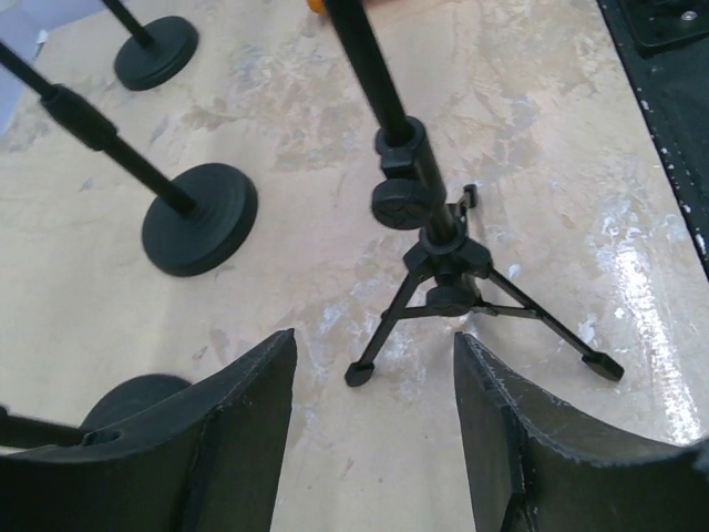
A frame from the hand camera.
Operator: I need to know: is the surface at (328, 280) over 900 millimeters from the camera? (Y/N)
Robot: N
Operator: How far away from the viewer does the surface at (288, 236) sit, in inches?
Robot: 15.4 inches
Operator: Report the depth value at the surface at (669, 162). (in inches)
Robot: 11.7 inches
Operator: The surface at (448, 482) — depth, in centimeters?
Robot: 26.4 centimeters
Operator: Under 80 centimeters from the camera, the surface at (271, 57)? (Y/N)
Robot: Y
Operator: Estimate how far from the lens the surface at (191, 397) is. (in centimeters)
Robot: 9.8 centimeters
